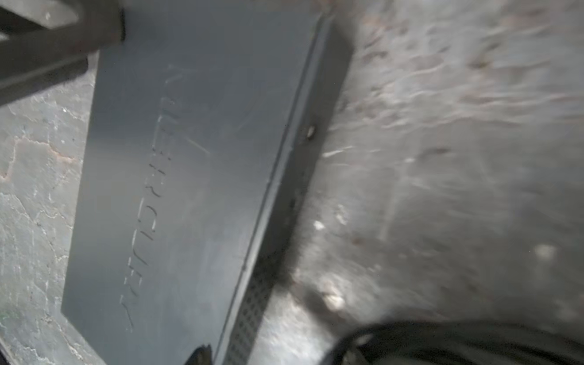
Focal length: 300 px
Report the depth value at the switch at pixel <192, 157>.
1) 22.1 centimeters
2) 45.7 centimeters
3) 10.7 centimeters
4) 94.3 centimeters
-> 3) 10.7 centimeters
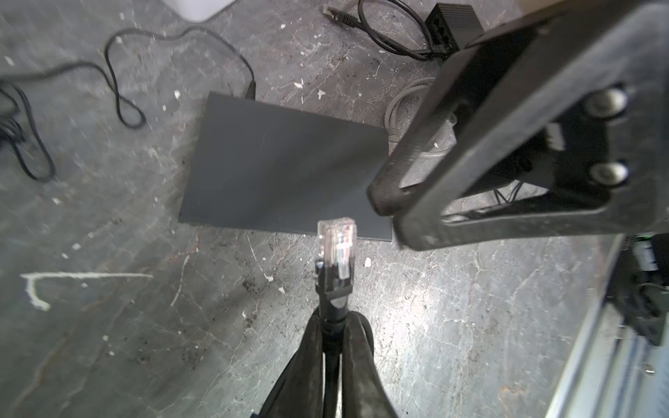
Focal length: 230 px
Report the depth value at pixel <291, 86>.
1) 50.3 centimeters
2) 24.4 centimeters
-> 2) 24.4 centimeters
